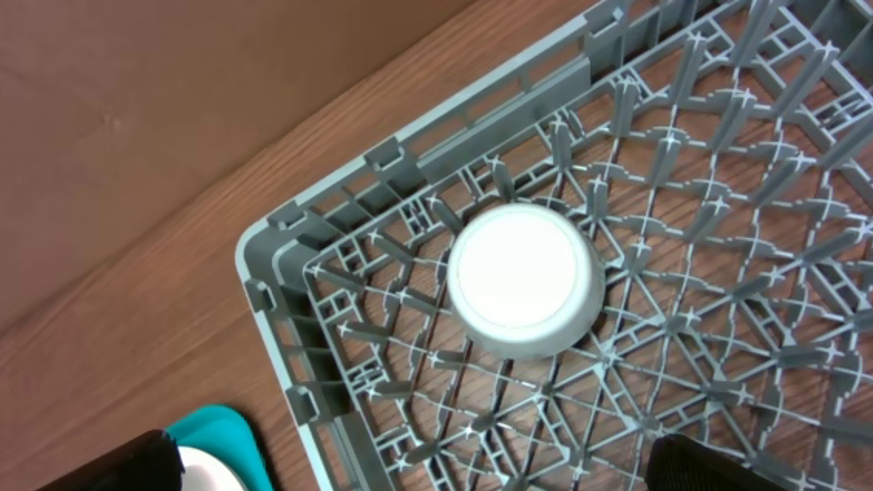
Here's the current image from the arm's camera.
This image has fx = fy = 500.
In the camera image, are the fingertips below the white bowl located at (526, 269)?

yes

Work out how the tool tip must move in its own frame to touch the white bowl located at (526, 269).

right by 0.075 meters, down by 0.066 meters, forward by 0.239 meters

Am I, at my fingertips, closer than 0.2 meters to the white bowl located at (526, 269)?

no

